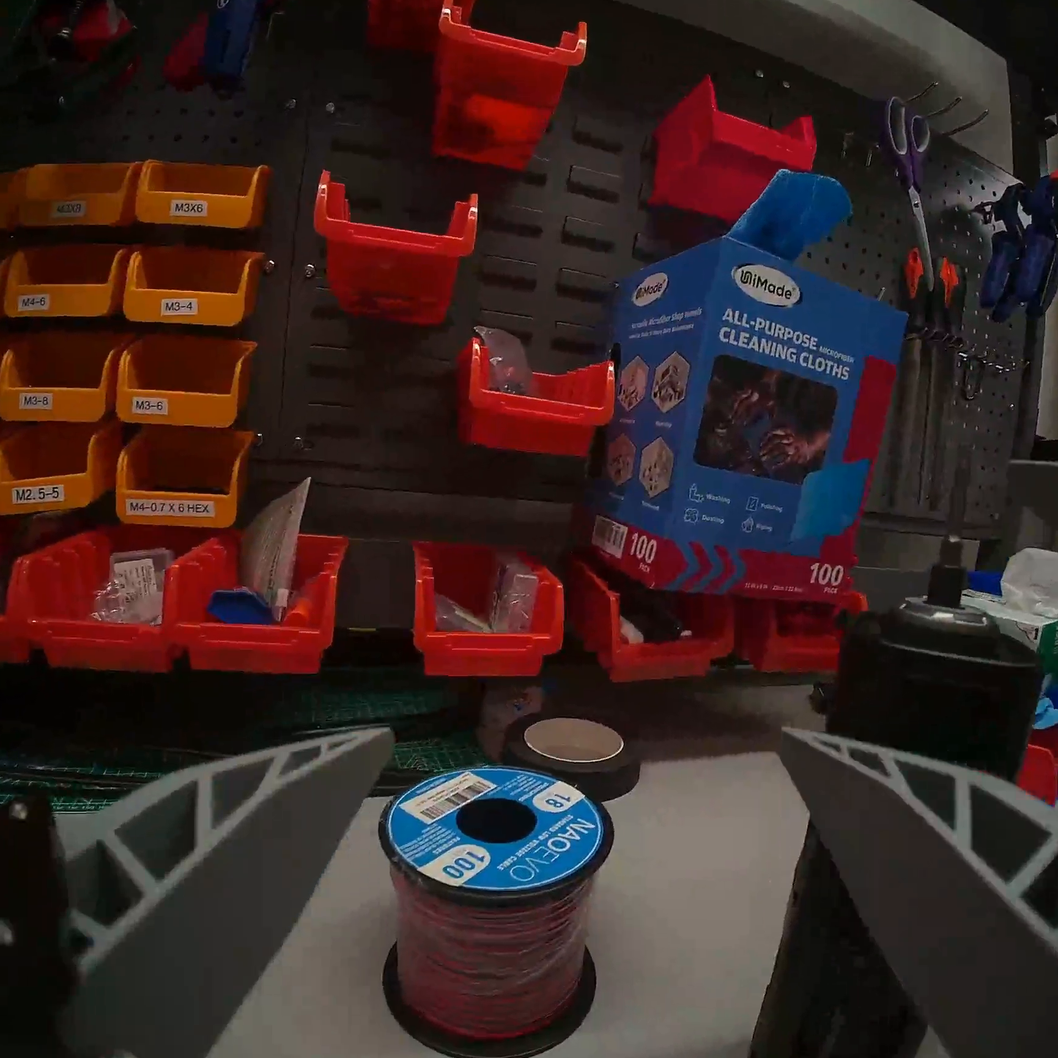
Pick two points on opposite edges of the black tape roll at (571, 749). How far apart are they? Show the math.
Physical size: about 11.2 cm
Opposite edges: (511, 724), (638, 779)
Size in the image = sqrt((638 - 511)^2 + (779 - 724)^2) = 138 px
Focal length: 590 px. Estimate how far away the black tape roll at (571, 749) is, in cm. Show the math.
Depth = focal length * physical size / size in the image = 590 * 11.2 / 138 = 47.9 cm
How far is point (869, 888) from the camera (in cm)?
8.3
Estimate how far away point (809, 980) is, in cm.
17.3
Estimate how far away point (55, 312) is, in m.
0.37
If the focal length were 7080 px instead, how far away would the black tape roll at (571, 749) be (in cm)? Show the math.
Depth = focal length * physical size / size in the image = 7080 * 11.2 / 138 = 574.6 cm
